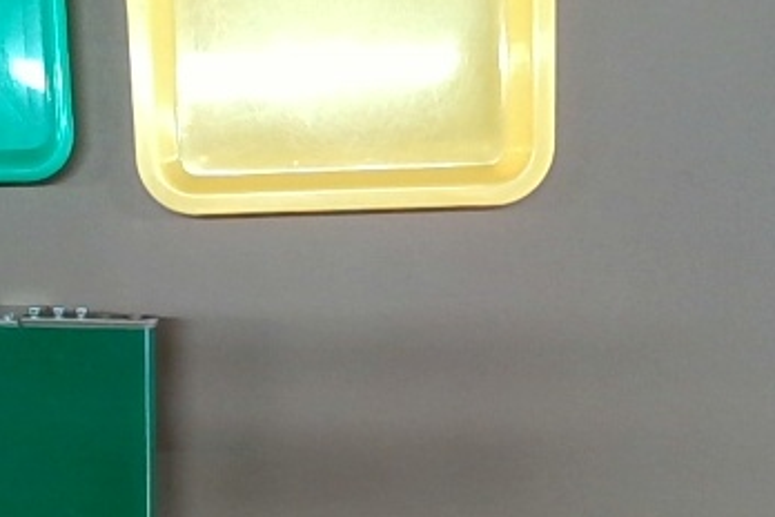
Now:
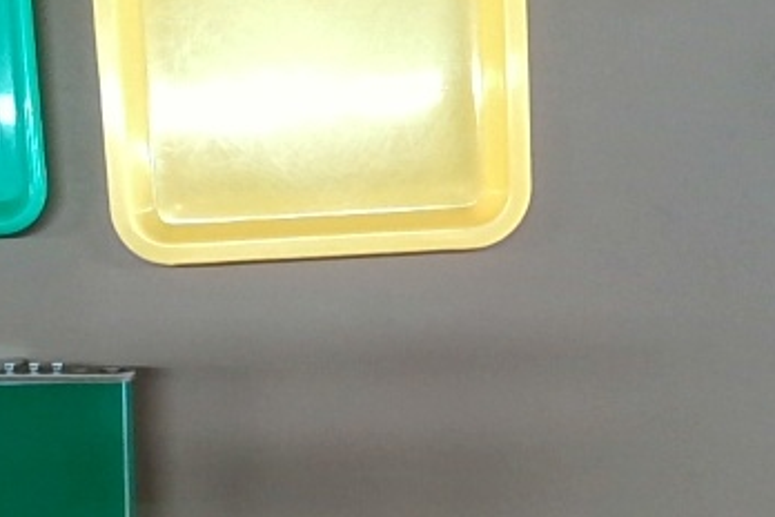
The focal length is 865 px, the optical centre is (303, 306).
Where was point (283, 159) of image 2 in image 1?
[309, 113]
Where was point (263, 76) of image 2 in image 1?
[291, 30]
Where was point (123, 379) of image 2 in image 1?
[146, 326]
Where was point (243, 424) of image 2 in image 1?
[262, 376]
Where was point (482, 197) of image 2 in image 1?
[505, 154]
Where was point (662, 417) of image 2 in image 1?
[677, 379]
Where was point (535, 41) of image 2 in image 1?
[563, 0]
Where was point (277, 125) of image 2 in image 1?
[303, 79]
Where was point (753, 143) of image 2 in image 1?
out of view
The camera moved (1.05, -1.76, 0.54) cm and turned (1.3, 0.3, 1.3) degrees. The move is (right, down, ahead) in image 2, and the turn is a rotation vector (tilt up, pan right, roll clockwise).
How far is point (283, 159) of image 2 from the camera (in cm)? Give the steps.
In image 1: (309, 113)
Lens distortion: small
Corrected for the turn = (309, 113) rotated by (-1.3, -0.3, -1.3) degrees = (300, 133)
Disparity in y = 133 - 159 = -26 px
Pixels from centre = 133 - 306 = -173 px
Depth = (focal length * move down - pixels from centre * move ahead) / disparity = (865 * (-1.76) - (-173) * 0.54) / (-26) = (-1522.4 - (-93.42)) / (-26) = -1428.98 / (-26) = 55.0 cm
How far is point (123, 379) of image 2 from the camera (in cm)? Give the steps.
In image 1: (146, 326)
Lens distortion: small
Corrected for the turn = (146, 326) rotated by (-1.3, -0.3, -1.3) degrees = (142, 349)
Disparity in y = 349 - 379 = -30 px
Pixels from centre = 349 - 306 = 43 px
Depth = (focal length * move down - pixels from centre * move ahead) / disparity = (865 * (-1.76) - 43 * 0.54) / (-30) = (-1522.4 - 23.22) / (-30) = -1545.62 / (-30) = 51.5 cm
